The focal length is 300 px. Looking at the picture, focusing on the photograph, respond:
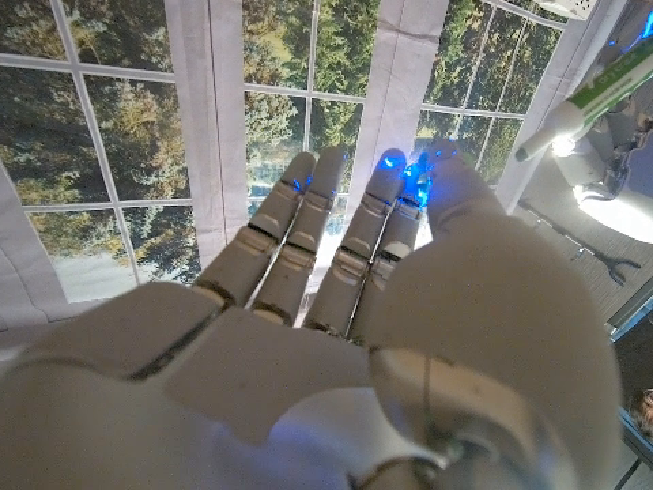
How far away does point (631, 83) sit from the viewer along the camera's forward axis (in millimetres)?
144

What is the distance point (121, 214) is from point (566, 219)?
2437 millimetres

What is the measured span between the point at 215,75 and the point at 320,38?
18.4cm

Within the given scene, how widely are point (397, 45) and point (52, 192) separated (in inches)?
25.15

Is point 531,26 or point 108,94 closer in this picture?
point 108,94

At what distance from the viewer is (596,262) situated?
1.774m

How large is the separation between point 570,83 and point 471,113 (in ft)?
1.204

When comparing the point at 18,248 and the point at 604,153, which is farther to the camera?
the point at 18,248

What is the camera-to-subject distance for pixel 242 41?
504 millimetres

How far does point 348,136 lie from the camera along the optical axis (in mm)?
658

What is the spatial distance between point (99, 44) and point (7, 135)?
177 mm

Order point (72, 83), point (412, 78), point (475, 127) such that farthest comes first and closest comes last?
point (475, 127) → point (412, 78) → point (72, 83)

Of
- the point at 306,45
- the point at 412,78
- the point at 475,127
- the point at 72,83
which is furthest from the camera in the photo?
the point at 475,127

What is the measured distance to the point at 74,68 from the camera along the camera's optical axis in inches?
18.16

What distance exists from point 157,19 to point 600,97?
532mm

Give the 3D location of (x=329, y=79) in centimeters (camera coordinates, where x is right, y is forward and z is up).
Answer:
(1.0, 58.2, 28.5)

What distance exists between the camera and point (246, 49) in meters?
0.512

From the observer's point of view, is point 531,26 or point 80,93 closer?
point 80,93

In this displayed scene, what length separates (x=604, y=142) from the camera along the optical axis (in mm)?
192

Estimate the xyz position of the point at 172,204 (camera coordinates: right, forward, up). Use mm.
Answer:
(-286, 613, 69)

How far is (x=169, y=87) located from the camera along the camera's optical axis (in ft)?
1.665

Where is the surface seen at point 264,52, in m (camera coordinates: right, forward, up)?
(-0.097, 0.522, 0.291)

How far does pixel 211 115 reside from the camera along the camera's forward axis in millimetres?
549
